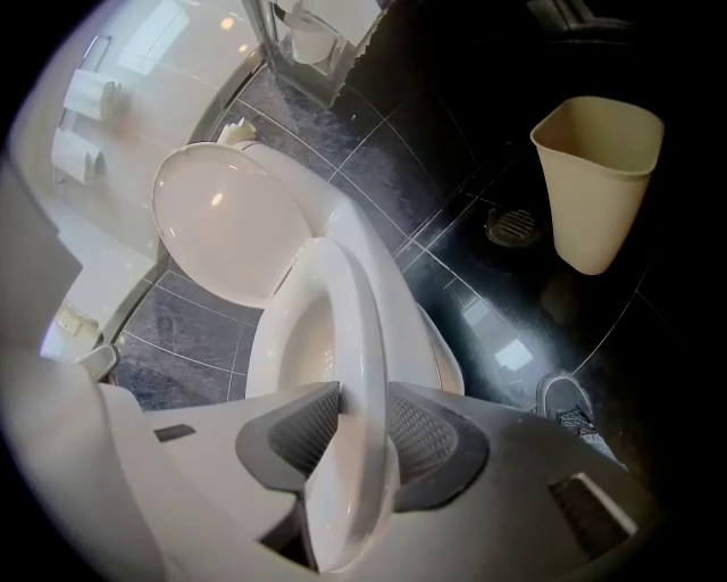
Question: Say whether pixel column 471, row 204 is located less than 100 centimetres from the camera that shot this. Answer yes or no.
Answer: Yes

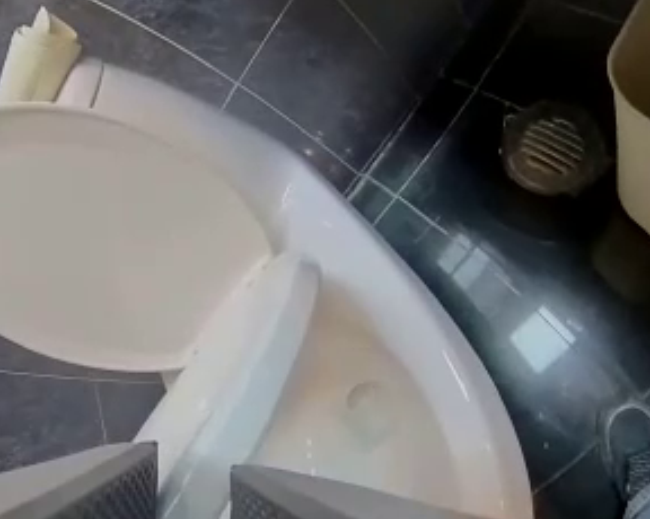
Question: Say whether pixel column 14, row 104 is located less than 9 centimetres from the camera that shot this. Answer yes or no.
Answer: No

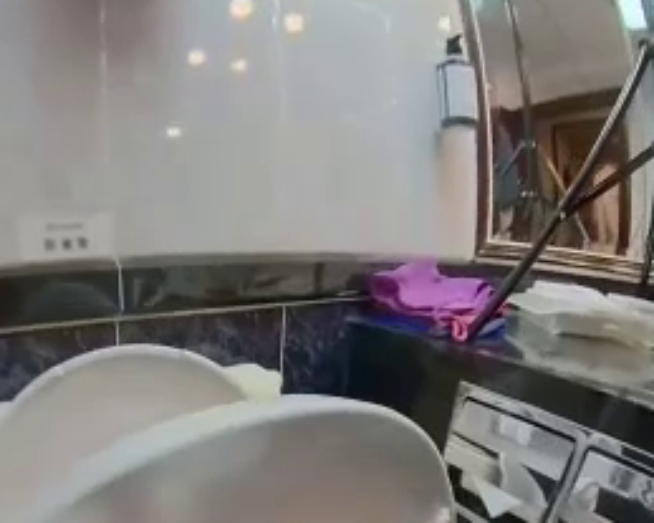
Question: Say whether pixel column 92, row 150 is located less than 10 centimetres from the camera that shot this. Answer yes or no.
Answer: No

